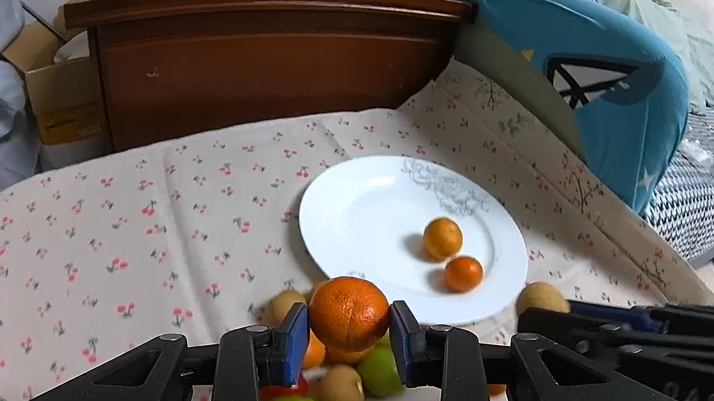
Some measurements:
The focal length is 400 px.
### With the green fruit near <379, 372> as the reference, is the cloth near <90, 260> to its left or right in the image? Return JSON.
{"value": "left"}

### What camera-frame translation would place the cloth near <90, 260> exactly where the white plate near <364, 214> is (left/right, up/down, forward/back)? [inches] Count right and down and forward as positive. Return JSON.
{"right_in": 8.7, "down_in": -1.4, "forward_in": 3.4}

### Is the green fruit near <379, 372> closer to the camera or farther from it than the white plate near <364, 214>? Return JSON.
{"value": "closer"}

### right or left: where does the cloth near <90, 260> have to go to get to the orange near <350, 312>? Return JSON.
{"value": "right"}

### Is the width of the orange near <350, 312> too great for fingers that open to 1.9 inches? Return JSON.
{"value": false}

### Relative to the photo, should the white plate near <364, 214> be pushed down or up so it arrives at the orange near <350, 312>? Return JSON.
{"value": "down"}

### With the camera as the reference point, is the orange near <350, 312> farther or closer than the cloth near <90, 260>? Return JSON.
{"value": "closer"}

### In the image, should the green fruit near <379, 372> move up or down to reach the white plate near <364, 214>? Return JSON.
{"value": "up"}

